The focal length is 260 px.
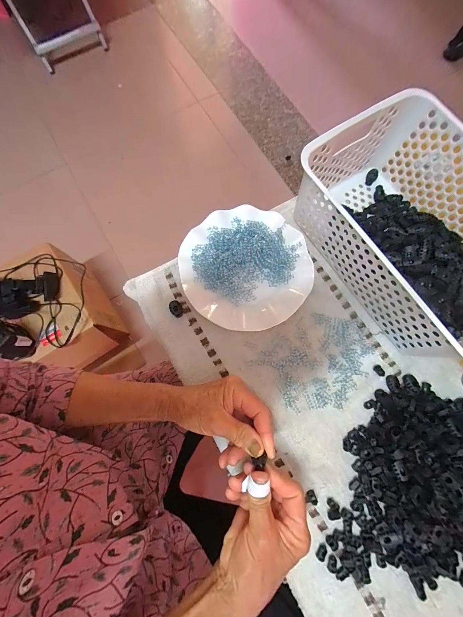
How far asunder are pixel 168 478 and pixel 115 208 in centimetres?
152.0

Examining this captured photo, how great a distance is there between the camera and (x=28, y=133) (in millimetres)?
1173

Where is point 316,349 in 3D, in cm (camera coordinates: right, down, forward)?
(11.9, 5.7, 35.9)

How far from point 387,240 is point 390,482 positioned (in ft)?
1.039

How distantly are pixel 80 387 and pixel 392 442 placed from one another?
39.3 cm

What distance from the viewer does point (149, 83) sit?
3.426ft

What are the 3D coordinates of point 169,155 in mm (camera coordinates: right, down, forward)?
(-328, -814, 1365)

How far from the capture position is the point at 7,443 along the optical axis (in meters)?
0.222

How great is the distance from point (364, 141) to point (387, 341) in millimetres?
285

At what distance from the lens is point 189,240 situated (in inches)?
14.56

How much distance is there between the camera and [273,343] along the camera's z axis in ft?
1.177

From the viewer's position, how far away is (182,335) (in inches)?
14.22

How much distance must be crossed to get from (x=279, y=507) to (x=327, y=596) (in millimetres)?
131

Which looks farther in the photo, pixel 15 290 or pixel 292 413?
pixel 15 290

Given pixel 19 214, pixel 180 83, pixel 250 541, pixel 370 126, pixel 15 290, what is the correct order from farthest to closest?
pixel 19 214
pixel 180 83
pixel 15 290
pixel 370 126
pixel 250 541

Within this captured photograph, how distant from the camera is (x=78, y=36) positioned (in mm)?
1067

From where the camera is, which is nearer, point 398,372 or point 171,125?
point 398,372

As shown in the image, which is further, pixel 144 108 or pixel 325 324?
pixel 144 108

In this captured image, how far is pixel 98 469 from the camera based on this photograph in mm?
291

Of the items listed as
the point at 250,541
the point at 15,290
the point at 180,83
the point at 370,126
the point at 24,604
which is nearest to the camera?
the point at 24,604

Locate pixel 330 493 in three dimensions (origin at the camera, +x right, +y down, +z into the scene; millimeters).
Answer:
(124, 232, 321)

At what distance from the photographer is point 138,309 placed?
34.21 inches

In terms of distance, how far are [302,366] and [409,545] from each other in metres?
0.227
